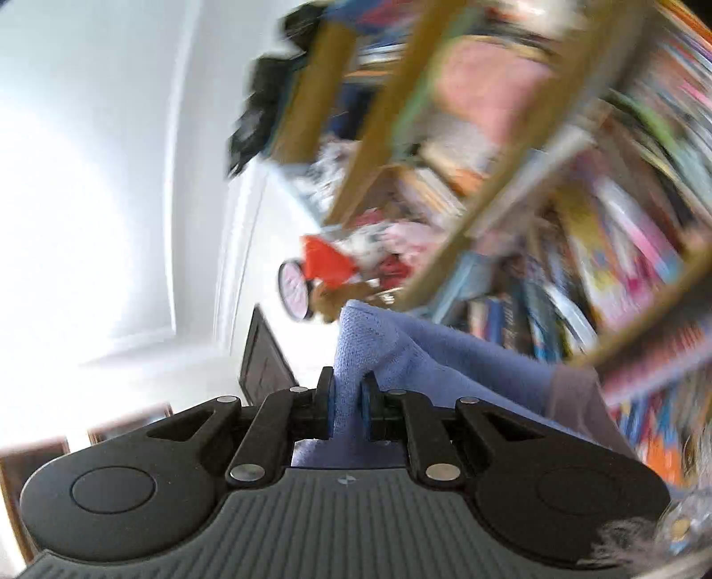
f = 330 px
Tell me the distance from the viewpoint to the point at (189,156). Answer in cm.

Roughly 130.8 centimetres.

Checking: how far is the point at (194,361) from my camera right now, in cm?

Roughly 290.4 centimetres.

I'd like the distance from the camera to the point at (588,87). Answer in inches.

Roughly 11.0 inches.

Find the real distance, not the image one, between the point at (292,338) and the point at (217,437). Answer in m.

Roughly 1.712 metres.

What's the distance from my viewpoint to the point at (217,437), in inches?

Roughly 2.7 inches.

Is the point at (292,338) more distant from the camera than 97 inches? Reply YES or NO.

NO.

